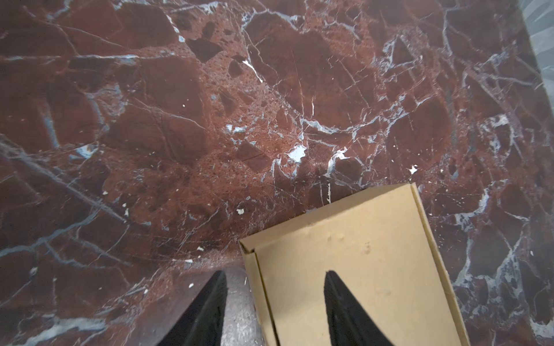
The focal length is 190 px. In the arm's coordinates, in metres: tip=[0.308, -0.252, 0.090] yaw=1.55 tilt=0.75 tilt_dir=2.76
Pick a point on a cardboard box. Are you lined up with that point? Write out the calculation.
Cardboard box: pixel (366, 237)
Spot straight below the gripper: (263, 269)
Offset right in the picture ≈ 0.081 m
Offset up in the picture ≈ 0.016 m
Picture right, in the arm's axes = (cos(yaw), sin(yaw)) = (cos(1.55), sin(1.55)) = (0.021, 1.000)
Picture up, in the arm's axes = (-sin(yaw), cos(yaw)) = (-1.000, 0.021)
Move = offset right · picture right + offset up · picture up = 0.081 · (0.021, 1.000) + 0.016 · (-1.000, 0.021) = (-0.014, 0.081) m
Target = tip + move = (0.308, -0.252) + (-0.014, 0.081) = (0.294, -0.171) m
Distance to move = √((-0.014)² + 0.081²) = 0.082 m
Lined up (within 0.02 m)? 0.082 ≥ 0.02, so no
